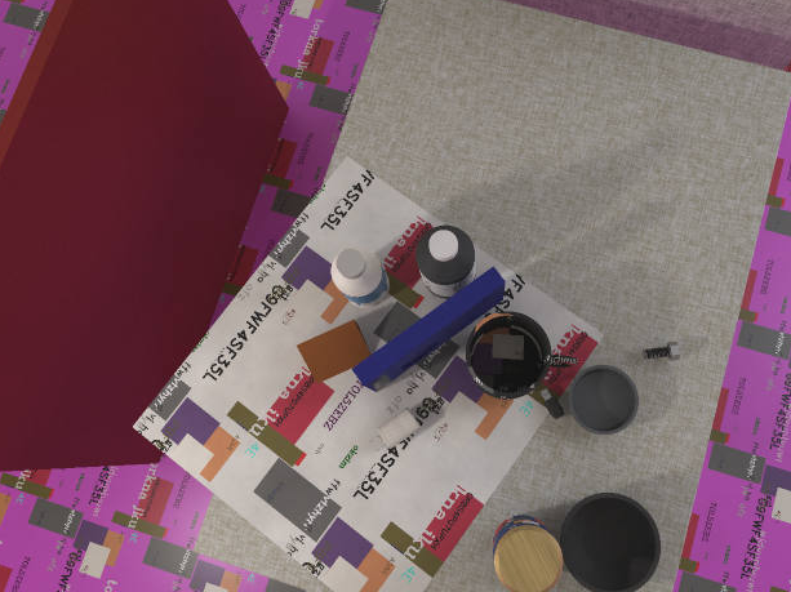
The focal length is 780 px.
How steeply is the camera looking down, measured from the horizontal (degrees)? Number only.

77

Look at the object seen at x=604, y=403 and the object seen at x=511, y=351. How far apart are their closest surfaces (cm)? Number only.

1.3

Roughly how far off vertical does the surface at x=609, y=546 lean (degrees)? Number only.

90

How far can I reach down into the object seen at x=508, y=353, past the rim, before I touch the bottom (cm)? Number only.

7.8

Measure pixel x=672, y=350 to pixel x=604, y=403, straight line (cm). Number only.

9.7

